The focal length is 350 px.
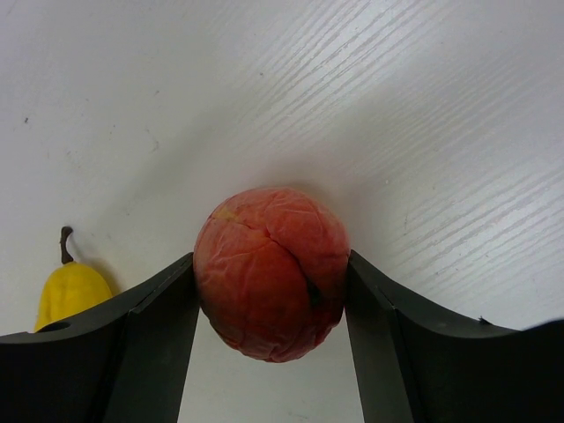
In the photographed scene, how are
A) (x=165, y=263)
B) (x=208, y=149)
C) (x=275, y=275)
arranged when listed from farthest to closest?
(x=165, y=263) → (x=208, y=149) → (x=275, y=275)

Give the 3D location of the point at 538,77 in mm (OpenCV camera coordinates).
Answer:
(95, -51, 128)

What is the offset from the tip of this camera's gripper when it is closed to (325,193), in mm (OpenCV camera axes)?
(24, -29, 7)

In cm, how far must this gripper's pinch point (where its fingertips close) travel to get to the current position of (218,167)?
5.0

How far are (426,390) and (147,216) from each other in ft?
0.502

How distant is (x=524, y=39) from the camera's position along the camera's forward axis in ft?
0.412

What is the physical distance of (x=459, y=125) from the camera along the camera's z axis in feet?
0.453

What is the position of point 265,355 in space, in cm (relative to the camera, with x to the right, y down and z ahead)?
(-0.6, 5.0, 12.3)

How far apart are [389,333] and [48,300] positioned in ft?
0.569

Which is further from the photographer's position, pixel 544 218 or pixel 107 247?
pixel 107 247

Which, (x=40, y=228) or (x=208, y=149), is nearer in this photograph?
(x=208, y=149)

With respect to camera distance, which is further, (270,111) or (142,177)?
(142,177)

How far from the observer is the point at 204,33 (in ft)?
0.478

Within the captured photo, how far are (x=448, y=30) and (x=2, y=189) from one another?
233mm

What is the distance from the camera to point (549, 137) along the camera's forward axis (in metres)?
0.133

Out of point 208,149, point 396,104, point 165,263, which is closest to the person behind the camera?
point 396,104

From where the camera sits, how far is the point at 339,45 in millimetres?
137

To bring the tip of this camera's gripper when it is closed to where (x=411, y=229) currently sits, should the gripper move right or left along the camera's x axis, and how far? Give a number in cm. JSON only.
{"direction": "right", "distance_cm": 6.2}

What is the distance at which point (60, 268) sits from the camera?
0.600 ft

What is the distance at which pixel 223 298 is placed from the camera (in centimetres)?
11.5

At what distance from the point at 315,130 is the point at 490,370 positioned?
11.8 centimetres

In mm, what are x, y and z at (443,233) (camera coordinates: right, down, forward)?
(71, 9, 152)

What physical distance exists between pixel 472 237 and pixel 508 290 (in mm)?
31

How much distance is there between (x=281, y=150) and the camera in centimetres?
15.4

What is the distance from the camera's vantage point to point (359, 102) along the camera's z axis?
142mm

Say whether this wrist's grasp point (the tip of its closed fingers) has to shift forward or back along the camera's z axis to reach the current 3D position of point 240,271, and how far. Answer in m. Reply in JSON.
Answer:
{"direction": "back", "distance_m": 0.036}

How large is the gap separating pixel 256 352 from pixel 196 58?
12.3cm
